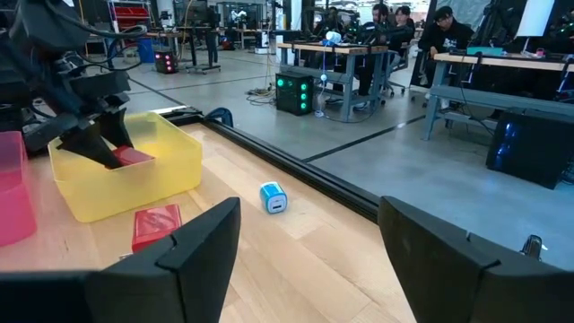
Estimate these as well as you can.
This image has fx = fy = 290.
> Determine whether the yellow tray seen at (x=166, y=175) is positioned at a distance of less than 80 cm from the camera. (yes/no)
yes
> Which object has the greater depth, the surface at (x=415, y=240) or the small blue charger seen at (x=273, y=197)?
the small blue charger seen at (x=273, y=197)
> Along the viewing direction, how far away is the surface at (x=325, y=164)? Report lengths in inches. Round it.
93 in
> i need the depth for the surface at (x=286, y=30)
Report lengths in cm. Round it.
376 cm
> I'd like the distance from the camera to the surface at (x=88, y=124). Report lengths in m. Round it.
0.39 m
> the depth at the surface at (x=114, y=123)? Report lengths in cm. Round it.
47 cm
